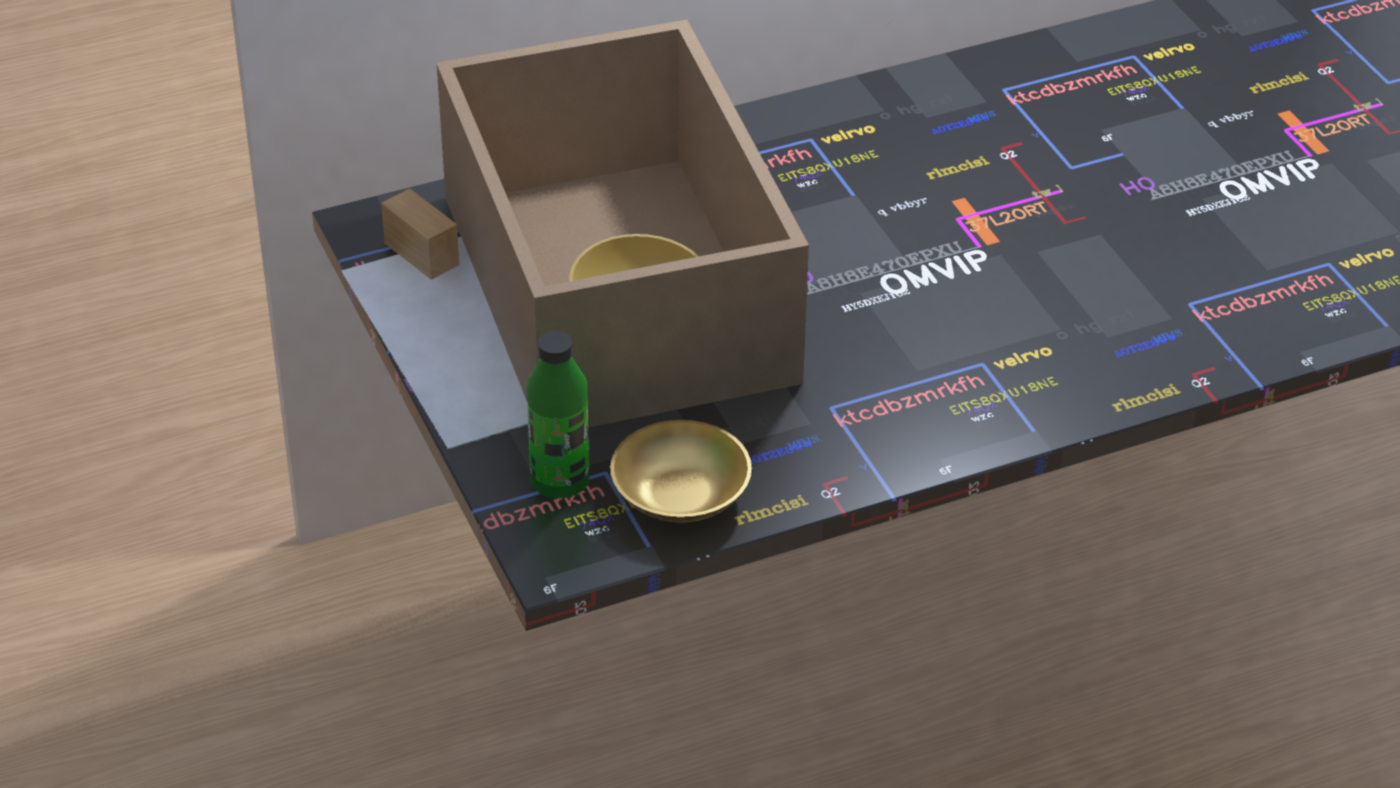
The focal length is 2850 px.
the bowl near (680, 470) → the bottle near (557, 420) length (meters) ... 0.15
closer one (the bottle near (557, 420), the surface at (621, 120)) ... bottle near (557, 420)
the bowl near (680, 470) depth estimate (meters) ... 2.63
